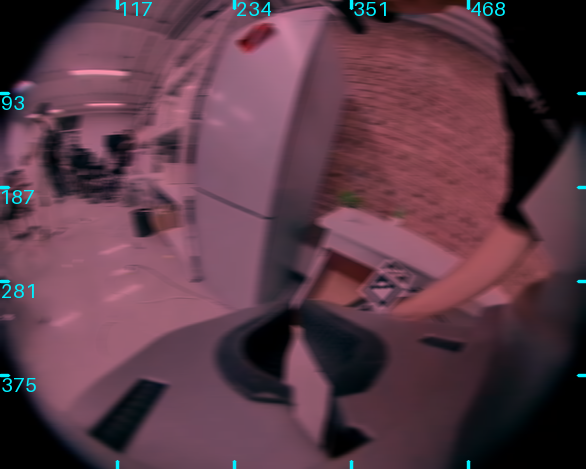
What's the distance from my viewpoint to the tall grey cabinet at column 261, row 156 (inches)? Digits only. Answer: 14.8
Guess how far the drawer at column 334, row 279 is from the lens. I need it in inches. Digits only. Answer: 20.2
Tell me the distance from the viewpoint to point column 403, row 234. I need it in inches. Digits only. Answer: 22.4
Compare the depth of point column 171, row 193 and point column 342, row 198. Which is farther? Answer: point column 171, row 193
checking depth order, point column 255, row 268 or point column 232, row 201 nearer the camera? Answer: point column 232, row 201
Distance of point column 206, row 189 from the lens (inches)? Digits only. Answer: 20.9
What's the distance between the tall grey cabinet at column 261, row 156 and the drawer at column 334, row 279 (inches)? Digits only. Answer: 19.9
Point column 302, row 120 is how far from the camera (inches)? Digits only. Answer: 14.9
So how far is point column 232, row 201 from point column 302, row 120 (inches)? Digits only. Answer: 14.7
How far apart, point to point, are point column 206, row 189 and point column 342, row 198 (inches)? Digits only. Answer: 22.0
